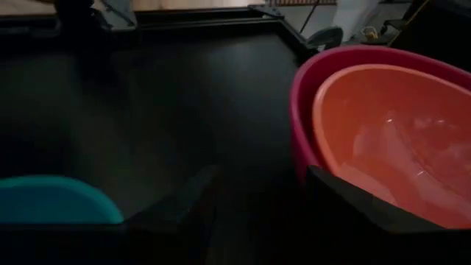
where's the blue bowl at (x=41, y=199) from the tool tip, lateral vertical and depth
It's 0.149m to the left, 0.046m down and 0.044m forward.
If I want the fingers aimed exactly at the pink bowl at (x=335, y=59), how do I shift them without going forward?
0.094m to the right and 0.041m up.
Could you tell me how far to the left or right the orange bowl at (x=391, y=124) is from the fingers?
Should be 0.164m to the right.
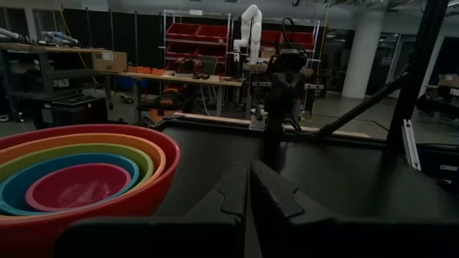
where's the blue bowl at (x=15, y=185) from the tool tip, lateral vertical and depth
It's 0.285m to the left, 0.109m down and 0.154m forward.
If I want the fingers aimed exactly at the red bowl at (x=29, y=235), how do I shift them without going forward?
0.185m to the left and 0.098m down.
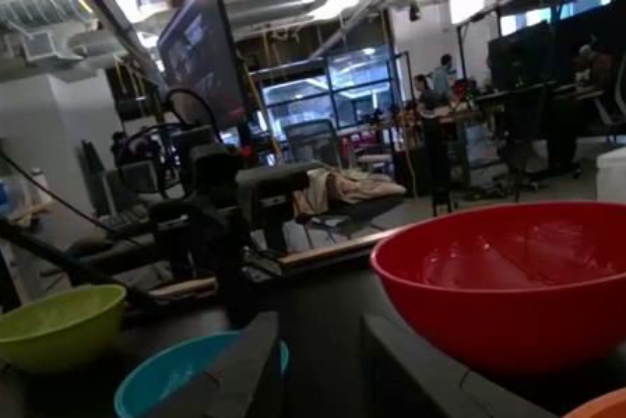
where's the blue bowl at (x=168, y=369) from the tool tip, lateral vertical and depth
It's 0.115m to the left, 0.209m down and 0.283m forward.
